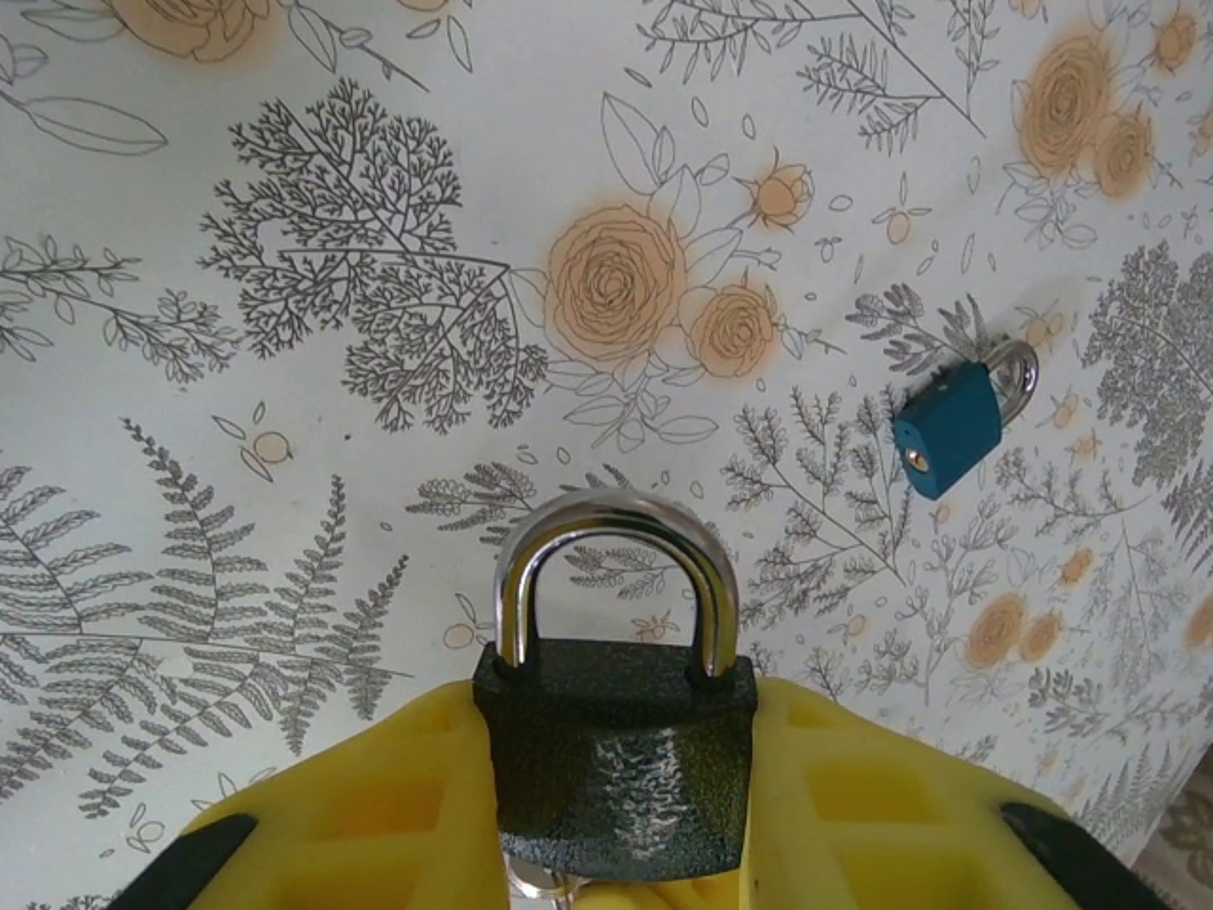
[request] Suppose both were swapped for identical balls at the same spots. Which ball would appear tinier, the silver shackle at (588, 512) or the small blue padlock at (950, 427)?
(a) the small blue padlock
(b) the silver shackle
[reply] a
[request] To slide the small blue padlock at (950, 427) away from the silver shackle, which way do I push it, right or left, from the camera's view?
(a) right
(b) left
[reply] a
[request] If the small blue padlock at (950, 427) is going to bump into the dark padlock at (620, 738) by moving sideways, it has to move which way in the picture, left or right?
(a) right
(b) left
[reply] b
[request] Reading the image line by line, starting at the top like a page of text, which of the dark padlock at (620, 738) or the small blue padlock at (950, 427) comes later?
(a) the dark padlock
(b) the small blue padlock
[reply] a
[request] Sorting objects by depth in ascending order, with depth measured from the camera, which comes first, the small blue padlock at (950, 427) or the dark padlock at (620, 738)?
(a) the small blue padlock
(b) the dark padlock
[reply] b
